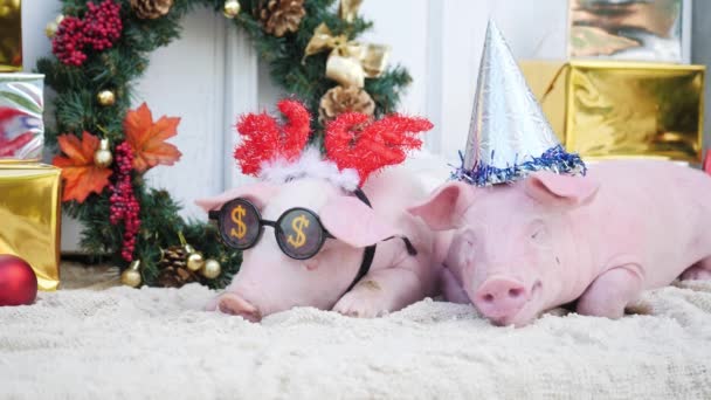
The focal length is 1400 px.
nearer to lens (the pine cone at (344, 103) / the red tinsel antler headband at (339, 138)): the red tinsel antler headband
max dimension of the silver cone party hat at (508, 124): 0.15 metres
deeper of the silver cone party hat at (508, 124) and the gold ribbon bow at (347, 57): the gold ribbon bow
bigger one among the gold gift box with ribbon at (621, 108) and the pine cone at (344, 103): the gold gift box with ribbon
